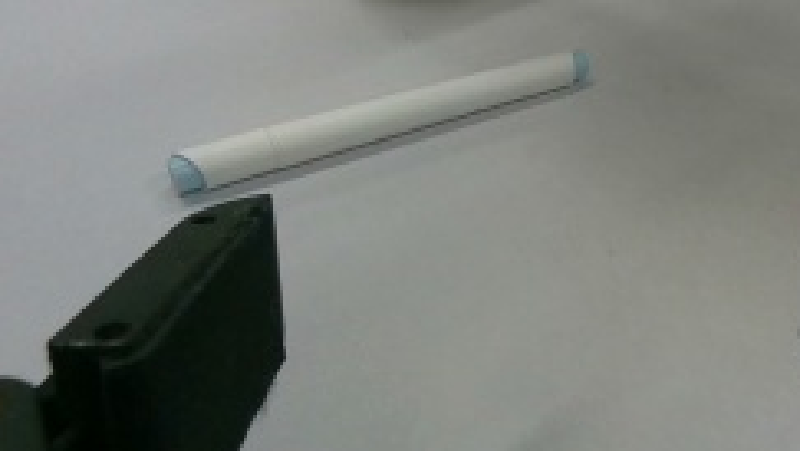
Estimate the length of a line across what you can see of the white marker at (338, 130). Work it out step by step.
Physical size ≈ 14.4 cm
Opposite edges: (173, 176), (586, 61)
Apparent size = √((586 - 173)² + (176 - 61)²) = 429 px
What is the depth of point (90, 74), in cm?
23.5
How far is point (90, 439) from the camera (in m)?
0.07
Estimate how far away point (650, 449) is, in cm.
16.2
